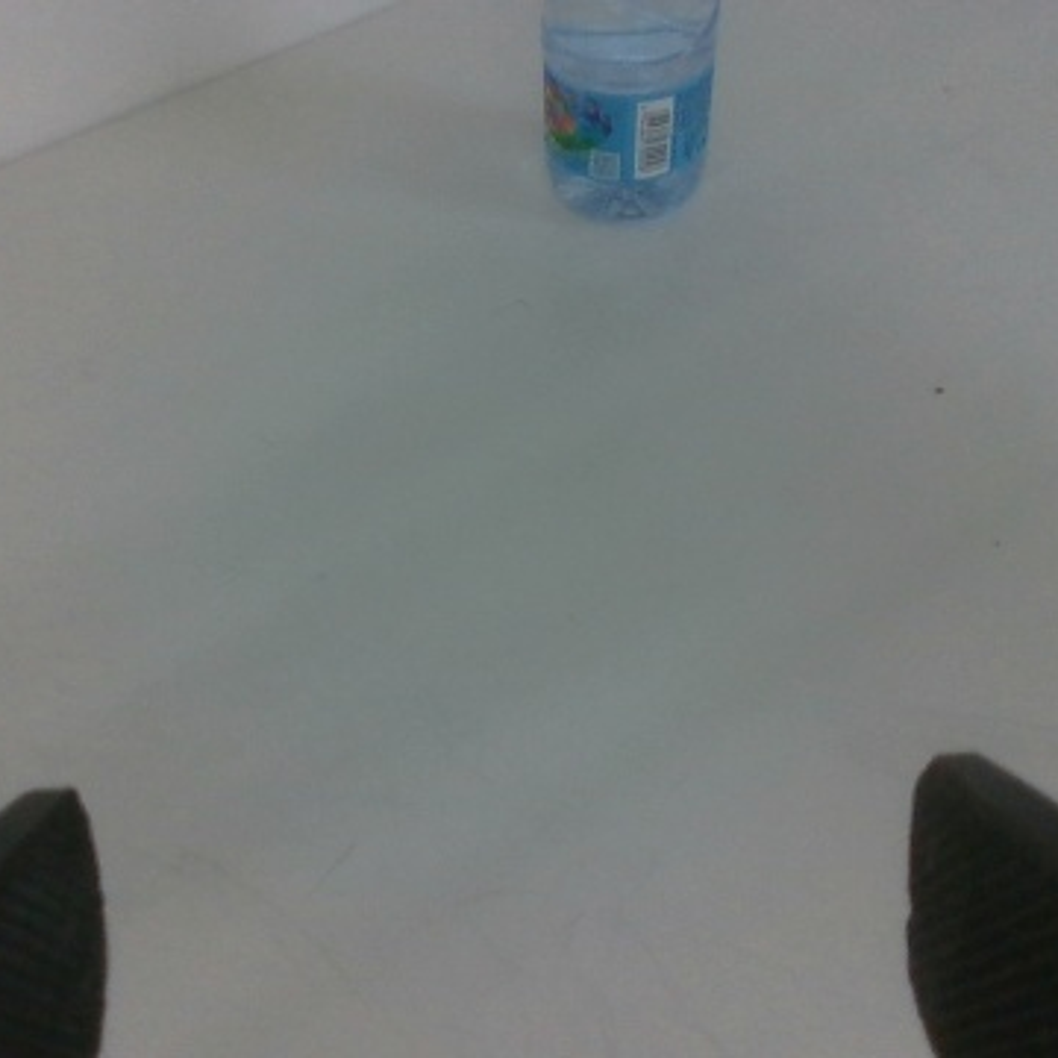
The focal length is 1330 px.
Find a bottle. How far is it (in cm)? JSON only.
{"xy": [630, 104], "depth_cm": 49.0}
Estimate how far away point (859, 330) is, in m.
0.494
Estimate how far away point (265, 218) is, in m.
0.580
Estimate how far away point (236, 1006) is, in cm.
34.9
